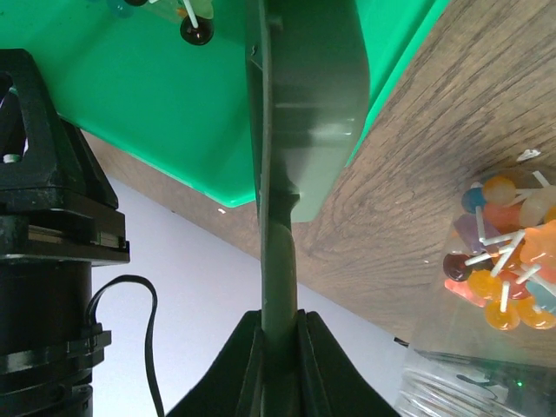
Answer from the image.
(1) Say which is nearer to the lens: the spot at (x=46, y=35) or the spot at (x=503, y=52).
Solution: spot at (x=503, y=52)
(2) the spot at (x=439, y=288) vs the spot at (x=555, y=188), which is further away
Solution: spot at (x=439, y=288)
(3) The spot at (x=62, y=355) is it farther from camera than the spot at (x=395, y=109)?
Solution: Nope
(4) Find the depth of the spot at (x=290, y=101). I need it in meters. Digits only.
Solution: 0.079
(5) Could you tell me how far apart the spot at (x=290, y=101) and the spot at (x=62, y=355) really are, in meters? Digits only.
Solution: 0.132
